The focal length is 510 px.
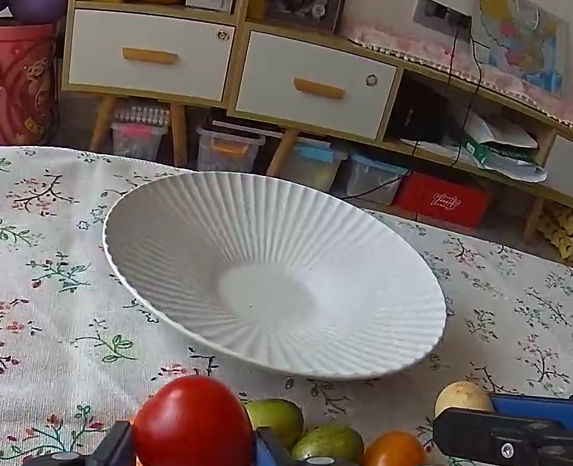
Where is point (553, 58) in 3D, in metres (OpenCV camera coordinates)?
(0.895, -0.600, 1.447)

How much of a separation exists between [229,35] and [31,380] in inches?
39.54

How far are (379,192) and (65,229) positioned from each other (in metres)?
1.141

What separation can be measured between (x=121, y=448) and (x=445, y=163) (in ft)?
4.290

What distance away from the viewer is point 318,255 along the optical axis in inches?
14.15

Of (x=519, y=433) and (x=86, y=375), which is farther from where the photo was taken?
(x=86, y=375)

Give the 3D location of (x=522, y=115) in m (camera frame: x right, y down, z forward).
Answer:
(0.723, -0.374, 1.401)

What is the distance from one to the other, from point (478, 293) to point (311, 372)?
27.5cm

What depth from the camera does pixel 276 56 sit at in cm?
111.1

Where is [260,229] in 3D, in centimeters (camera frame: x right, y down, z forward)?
(-1.8, -0.2, 36.2)

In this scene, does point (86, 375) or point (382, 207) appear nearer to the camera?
point (86, 375)

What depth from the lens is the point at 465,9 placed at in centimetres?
136.7

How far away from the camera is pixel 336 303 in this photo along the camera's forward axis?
0.324m

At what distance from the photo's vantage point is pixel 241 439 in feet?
0.438

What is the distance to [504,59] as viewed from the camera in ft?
4.602

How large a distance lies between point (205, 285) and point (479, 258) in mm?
321

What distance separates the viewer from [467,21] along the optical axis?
1355mm

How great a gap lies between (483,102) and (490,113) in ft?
0.154

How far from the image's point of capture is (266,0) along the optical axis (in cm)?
125.8

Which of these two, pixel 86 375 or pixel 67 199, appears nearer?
pixel 86 375

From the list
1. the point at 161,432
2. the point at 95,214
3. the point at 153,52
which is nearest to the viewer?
the point at 161,432

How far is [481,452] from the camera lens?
5.94 inches

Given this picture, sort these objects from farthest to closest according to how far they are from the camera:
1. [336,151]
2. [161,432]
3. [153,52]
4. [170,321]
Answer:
[336,151] → [153,52] → [170,321] → [161,432]
